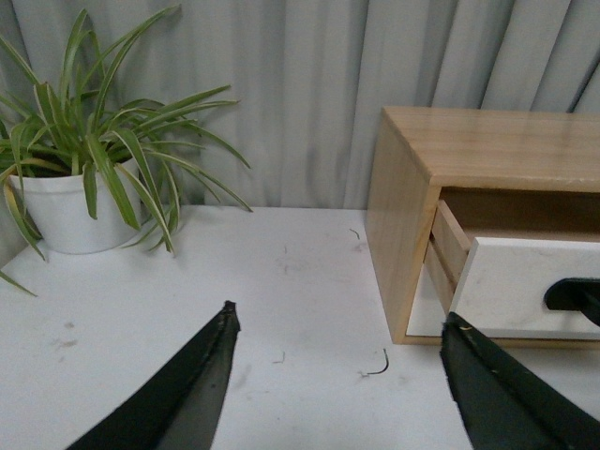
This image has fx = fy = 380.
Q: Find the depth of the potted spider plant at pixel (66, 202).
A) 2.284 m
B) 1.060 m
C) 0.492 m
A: C) 0.492 m
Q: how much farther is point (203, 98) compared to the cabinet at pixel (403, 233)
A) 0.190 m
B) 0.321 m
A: A) 0.190 m
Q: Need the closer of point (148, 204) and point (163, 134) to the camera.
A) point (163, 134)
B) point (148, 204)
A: B) point (148, 204)
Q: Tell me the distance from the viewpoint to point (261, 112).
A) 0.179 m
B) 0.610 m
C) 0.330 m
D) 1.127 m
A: B) 0.610 m
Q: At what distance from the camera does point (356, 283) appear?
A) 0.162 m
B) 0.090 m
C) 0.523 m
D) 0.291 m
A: C) 0.523 m
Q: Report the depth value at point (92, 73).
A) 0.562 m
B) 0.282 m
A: A) 0.562 m
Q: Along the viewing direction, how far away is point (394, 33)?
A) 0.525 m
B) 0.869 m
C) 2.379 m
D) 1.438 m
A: A) 0.525 m
